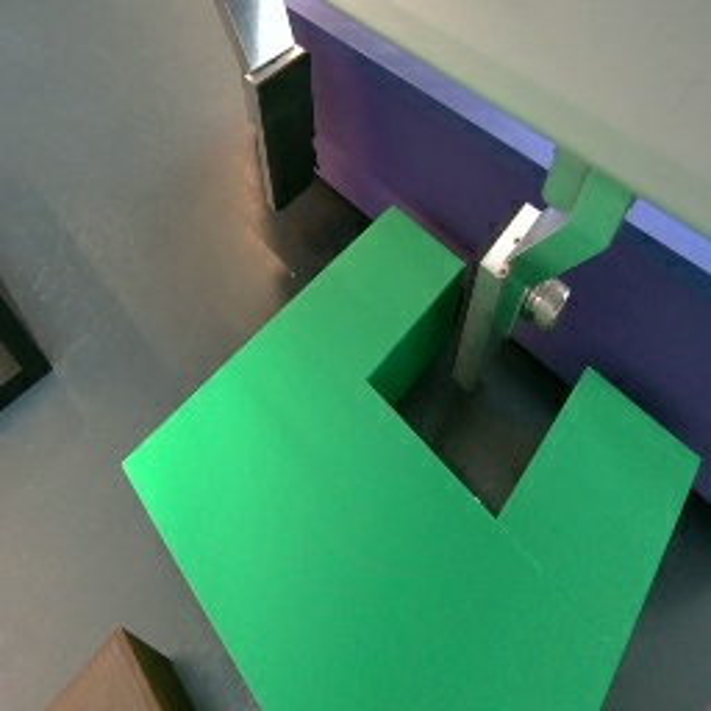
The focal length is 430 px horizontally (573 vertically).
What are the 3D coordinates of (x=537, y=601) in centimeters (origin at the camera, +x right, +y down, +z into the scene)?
(3.9, 3.8, 8.9)

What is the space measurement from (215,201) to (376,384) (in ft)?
0.369

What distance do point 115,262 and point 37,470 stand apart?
6.9 centimetres

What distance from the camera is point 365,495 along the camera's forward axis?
0.100m

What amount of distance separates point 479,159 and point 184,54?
0.655ft

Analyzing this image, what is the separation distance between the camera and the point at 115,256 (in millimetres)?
176

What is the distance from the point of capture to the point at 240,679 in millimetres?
109

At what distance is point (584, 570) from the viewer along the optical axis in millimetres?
92

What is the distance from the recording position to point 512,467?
135 mm

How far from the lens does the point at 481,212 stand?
137 millimetres

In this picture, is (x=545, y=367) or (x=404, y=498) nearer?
(x=404, y=498)

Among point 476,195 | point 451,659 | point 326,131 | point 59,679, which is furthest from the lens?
point 326,131

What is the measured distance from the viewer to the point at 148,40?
0.256m

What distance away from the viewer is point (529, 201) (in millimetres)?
124

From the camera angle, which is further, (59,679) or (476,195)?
(476,195)

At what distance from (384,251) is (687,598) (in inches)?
4.40

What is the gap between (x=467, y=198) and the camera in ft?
0.454

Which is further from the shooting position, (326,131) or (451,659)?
(326,131)

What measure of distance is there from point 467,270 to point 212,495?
0.102 metres

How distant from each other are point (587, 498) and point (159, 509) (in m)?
0.098

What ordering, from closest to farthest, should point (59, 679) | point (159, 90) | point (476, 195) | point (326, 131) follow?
1. point (59, 679)
2. point (476, 195)
3. point (326, 131)
4. point (159, 90)

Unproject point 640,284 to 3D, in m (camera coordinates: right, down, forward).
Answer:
(0.075, -0.014, 0.111)

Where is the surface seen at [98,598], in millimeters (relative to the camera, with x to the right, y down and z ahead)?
(-68, 50, 117)
